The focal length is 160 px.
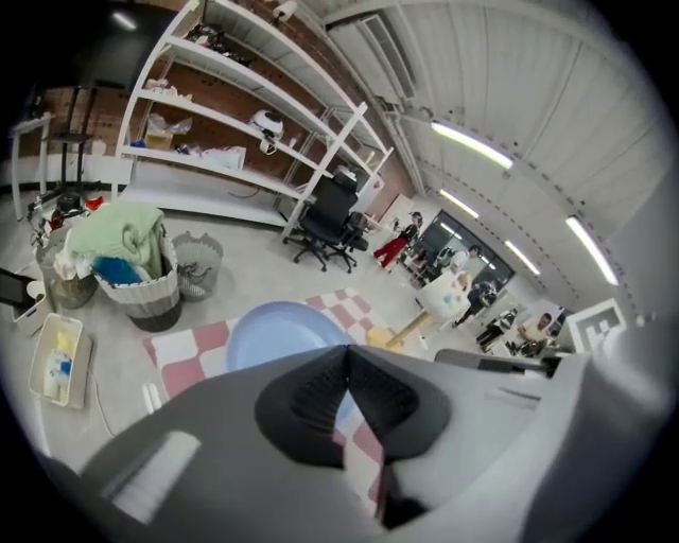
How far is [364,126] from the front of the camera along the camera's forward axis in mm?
1694

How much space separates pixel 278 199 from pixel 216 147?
44.95 inches

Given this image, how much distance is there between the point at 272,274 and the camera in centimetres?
142.4

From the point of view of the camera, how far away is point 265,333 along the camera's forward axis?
0.926 feet

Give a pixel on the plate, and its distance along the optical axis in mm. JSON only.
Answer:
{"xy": [278, 332], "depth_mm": 301}

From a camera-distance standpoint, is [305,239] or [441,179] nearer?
[305,239]

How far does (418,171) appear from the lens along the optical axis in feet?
11.829

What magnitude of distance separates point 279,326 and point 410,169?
197.45 inches

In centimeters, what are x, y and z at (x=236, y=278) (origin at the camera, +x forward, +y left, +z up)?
(113.3, 85.0, -7.6)

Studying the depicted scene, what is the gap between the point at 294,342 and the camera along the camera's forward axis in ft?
1.017

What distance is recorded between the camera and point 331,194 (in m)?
1.928

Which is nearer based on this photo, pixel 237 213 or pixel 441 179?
pixel 237 213

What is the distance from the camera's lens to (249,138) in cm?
143.0

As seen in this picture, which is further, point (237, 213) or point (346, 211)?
point (346, 211)

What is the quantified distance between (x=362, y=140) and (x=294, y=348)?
3165 mm

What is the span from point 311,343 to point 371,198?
3084 mm

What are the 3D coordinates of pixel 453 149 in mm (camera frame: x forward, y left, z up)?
(2236, -2121, 2297)

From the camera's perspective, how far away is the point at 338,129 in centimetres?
204.0
